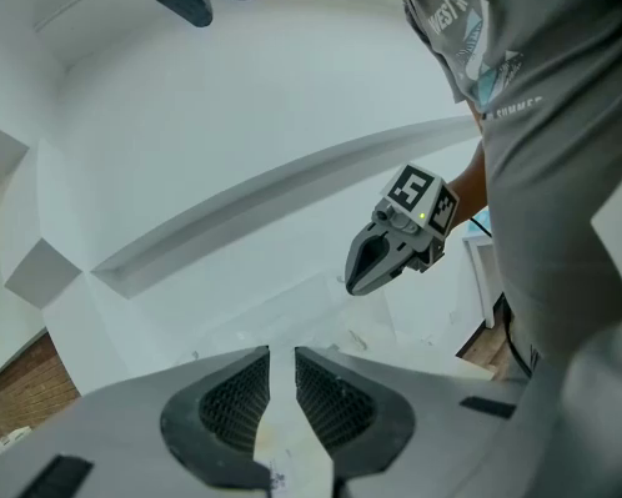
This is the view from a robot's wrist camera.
camera-to-spot at pixel (402, 144) distance ... 98 centimetres.
est. distance the spot at pixel (329, 156) to the spot at pixel (450, 347) ... 130 centimetres.
the spot at pixel (360, 151) depth value ... 89 centimetres.
more distant of the spot at pixel (450, 347) / the spot at pixel (120, 302) ... The spot at pixel (450, 347).
